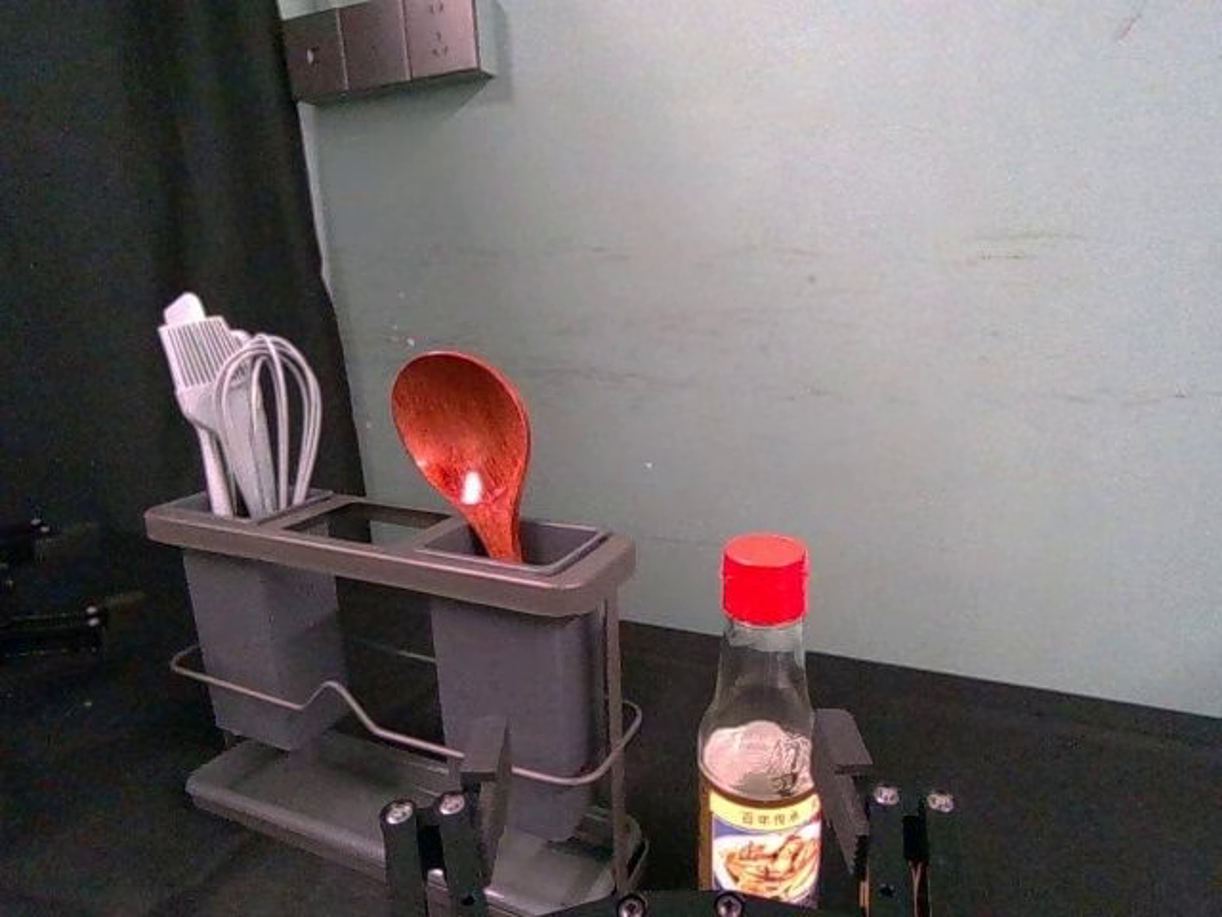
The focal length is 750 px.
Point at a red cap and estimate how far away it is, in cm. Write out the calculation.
Pixel: (760, 564)
Edges: (764, 533), (764, 625)
Span in pixels = 625 - 533 = 92 px
Real span ≈ 3.3 cm
Distance from the camera = focal length × real span / span in pixels = 750 × 3.3 / 92 = 26.9 cm
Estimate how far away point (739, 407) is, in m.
0.820
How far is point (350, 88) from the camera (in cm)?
86.5
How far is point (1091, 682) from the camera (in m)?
0.746
